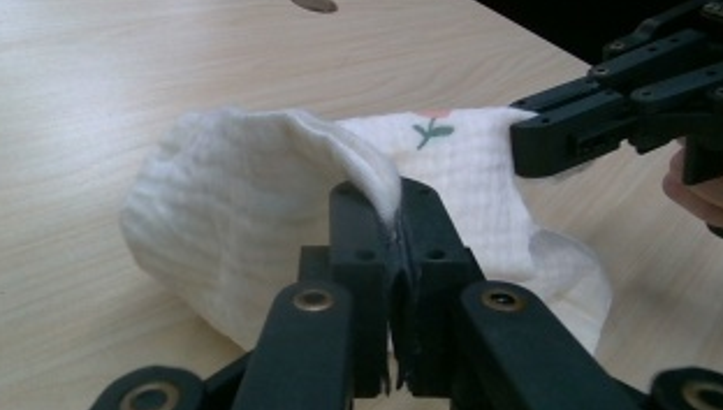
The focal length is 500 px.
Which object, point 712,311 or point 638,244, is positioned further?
point 638,244

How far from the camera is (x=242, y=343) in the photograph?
17.5 centimetres

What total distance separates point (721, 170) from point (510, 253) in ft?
0.328

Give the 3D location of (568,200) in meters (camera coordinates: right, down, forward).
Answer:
(0.140, -0.004, 0.349)

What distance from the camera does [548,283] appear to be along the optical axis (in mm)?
203

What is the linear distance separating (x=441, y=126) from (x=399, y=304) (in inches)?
4.11

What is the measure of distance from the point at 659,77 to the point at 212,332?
0.670 feet

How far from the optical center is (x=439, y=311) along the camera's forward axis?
0.261 ft

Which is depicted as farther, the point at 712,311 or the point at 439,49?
the point at 439,49

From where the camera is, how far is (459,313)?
7.2cm

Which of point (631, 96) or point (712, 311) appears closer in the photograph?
point (631, 96)

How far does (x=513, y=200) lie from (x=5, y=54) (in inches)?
12.01

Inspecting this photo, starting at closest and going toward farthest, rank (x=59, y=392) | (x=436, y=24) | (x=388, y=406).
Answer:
1. (x=59, y=392)
2. (x=388, y=406)
3. (x=436, y=24)

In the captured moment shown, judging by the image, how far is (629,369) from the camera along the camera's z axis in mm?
252

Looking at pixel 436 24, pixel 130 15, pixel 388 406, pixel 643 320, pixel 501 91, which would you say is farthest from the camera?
pixel 436 24

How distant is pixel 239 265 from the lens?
152 millimetres

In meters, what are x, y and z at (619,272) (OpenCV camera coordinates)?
(0.152, 0.039, 0.306)

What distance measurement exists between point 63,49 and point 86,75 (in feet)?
0.112

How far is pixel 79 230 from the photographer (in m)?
0.215

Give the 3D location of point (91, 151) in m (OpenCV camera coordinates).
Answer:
(-0.140, -0.028, 0.252)

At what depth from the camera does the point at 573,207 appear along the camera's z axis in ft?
1.130

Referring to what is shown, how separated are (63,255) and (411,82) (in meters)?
0.295

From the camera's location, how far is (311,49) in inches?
16.01
